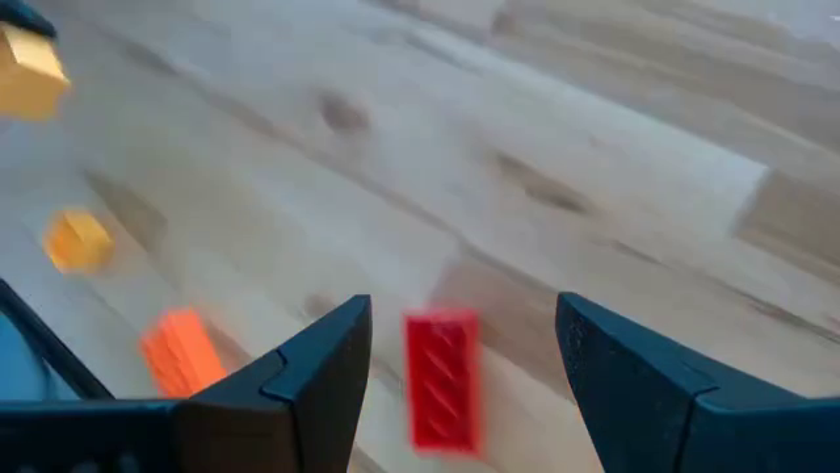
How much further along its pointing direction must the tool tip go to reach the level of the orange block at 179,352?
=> 11.6 cm
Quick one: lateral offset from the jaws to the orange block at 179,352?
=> left by 15.8 cm
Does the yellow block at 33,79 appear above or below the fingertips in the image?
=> above
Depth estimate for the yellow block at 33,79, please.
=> 21.5 cm
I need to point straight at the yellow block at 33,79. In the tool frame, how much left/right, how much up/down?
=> left by 21.1 cm and up by 5.6 cm
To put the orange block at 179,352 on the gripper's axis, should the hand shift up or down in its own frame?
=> down
